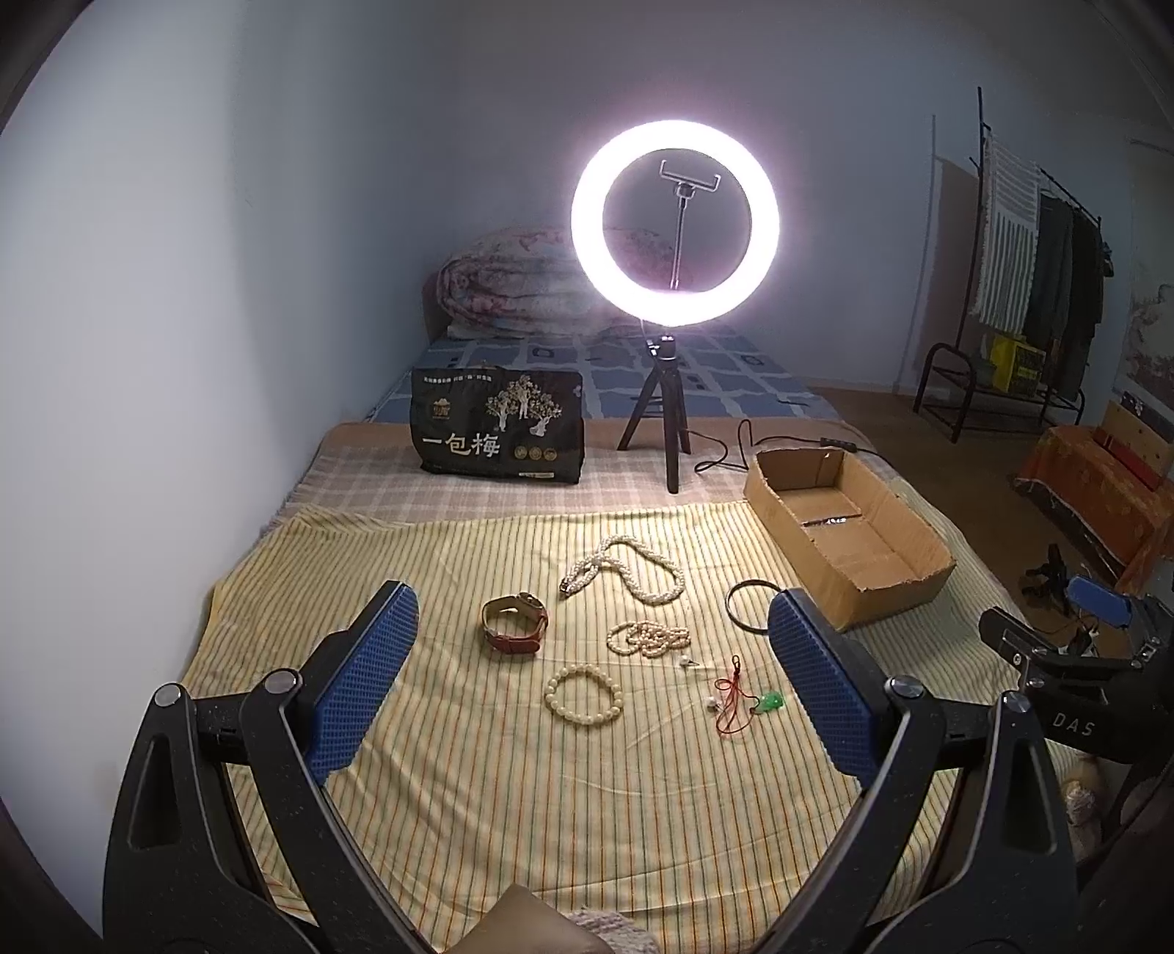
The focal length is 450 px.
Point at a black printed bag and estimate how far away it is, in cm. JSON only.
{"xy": [478, 422], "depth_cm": 58.0}
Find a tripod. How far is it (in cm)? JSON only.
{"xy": [666, 372], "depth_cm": 57.7}
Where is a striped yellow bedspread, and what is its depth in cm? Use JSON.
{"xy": [658, 820], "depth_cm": 23.8}
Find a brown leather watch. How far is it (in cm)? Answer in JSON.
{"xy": [523, 604], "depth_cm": 39.9}
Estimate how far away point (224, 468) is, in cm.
39.5
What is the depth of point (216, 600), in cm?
34.4
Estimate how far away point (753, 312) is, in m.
1.78
